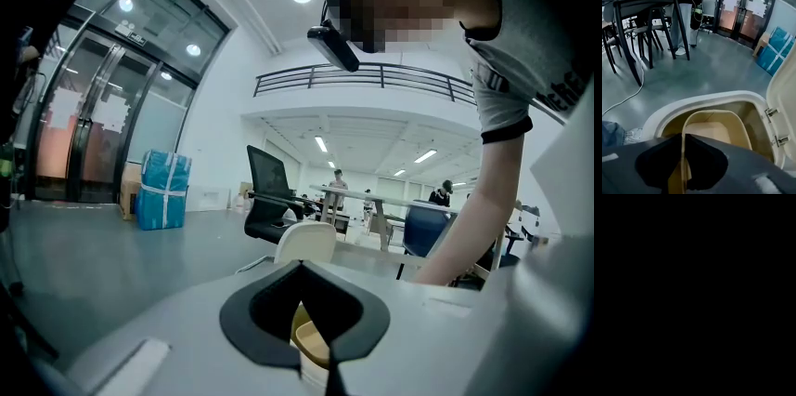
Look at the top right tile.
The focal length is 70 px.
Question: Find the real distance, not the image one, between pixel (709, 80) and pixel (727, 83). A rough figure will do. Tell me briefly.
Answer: Approximately 9in.

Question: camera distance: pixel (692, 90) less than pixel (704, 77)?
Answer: yep

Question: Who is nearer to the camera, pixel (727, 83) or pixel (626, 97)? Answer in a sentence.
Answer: It looks like pixel (626, 97) is nearer.

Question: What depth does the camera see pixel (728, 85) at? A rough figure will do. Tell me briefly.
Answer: Roughly 33in.

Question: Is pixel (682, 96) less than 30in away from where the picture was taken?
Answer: yep

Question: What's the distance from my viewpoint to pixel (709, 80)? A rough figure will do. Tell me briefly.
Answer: 33in.

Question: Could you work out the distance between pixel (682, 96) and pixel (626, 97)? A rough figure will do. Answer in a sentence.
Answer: I'd say 23in.

